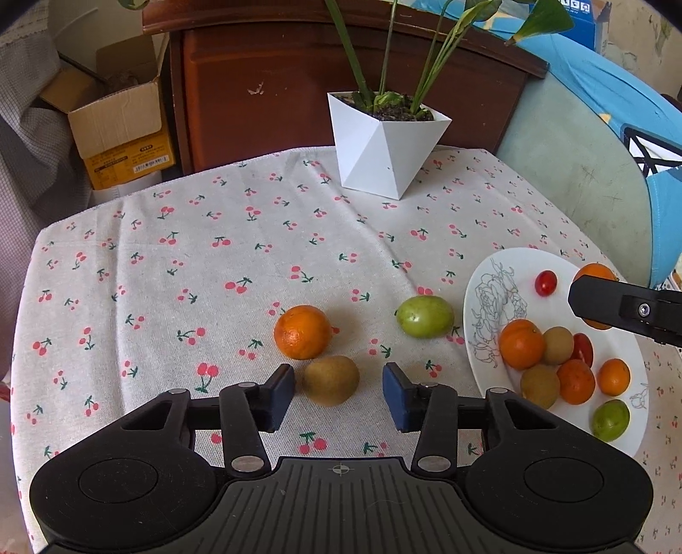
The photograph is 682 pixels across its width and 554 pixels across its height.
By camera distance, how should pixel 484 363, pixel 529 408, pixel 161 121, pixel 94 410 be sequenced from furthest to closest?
1. pixel 161 121
2. pixel 484 363
3. pixel 94 410
4. pixel 529 408

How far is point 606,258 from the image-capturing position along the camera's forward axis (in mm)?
294

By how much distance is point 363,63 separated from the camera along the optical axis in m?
0.25

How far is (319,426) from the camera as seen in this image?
6.10 inches

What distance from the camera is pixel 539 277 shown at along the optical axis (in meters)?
0.23

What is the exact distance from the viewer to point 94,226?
0.21 meters

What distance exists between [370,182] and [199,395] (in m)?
0.23

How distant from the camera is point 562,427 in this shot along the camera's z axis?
64 millimetres

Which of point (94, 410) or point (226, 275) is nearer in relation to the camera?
point (94, 410)

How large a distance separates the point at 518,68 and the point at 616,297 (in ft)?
1.29

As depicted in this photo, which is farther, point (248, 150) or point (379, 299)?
point (248, 150)

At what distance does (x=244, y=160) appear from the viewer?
0.29 meters

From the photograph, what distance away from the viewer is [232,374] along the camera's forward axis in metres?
0.17

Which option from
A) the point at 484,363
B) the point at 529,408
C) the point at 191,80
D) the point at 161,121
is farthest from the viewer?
the point at 161,121

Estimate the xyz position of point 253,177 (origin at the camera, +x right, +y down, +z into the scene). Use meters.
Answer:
(-0.084, -0.112, 0.281)

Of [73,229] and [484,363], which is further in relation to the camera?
[73,229]

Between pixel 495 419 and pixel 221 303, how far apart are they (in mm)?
169

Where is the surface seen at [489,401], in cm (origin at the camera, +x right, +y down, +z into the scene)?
(4.5, 3.3, 8.7)

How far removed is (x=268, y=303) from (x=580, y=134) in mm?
450

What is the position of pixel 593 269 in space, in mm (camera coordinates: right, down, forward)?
(121, -12, 117)

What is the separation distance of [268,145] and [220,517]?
316mm

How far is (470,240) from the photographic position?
0.27 m

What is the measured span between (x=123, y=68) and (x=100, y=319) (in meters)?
0.56
